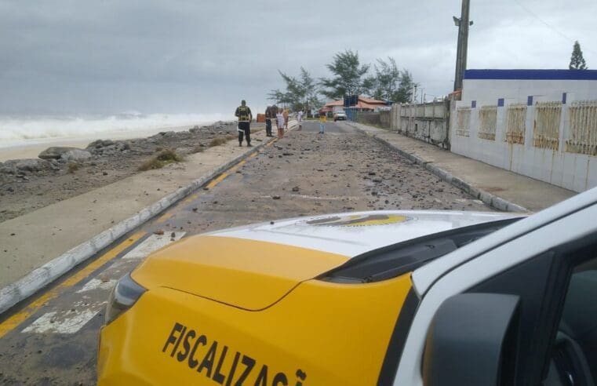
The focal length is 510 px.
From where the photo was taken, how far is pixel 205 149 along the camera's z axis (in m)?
20.1

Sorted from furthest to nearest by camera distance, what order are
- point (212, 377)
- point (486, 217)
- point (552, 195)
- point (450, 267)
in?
point (552, 195), point (486, 217), point (212, 377), point (450, 267)

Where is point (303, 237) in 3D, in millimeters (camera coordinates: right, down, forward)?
(23, 188, 2166)

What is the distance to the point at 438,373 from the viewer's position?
1.11 metres

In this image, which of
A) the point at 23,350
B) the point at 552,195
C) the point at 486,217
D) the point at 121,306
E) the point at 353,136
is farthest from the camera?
the point at 353,136

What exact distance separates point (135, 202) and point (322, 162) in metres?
8.59

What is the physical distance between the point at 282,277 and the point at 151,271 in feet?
2.51

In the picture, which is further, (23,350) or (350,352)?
(23,350)

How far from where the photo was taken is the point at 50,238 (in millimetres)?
6395

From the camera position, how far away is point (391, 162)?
16.7 metres

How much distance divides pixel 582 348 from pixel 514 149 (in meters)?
12.0

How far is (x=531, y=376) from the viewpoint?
1158mm

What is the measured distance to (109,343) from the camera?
79.7 inches

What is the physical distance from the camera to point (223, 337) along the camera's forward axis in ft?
5.41

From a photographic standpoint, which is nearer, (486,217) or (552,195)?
(486,217)

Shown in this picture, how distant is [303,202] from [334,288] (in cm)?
751

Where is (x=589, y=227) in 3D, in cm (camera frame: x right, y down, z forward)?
(62, 7, 109)

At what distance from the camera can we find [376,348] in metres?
1.35

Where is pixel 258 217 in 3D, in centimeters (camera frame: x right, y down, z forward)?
(-62, 38, 789)

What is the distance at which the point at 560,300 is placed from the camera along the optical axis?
46.2 inches

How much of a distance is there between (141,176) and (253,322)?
11.1 m

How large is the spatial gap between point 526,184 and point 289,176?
17.9ft

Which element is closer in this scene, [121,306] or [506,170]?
[121,306]
